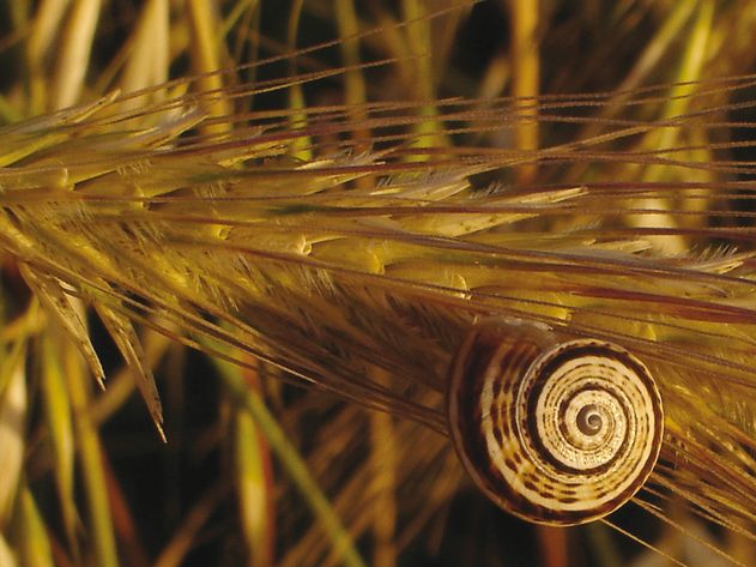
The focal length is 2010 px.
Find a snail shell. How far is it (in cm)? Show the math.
Location: (551, 422)
Opposite edges: (453, 367), (647, 472)
Size in the image = √((647 - 453)² + (472 - 367)²) = 221 px
Actual size ≈ 1.6 cm
Distance = focal length · actual size / size in the image = 2010 · 1.6 / 221 = 14.6 cm
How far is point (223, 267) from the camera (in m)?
0.14
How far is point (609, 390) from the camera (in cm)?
14.3
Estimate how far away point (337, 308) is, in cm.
14.5
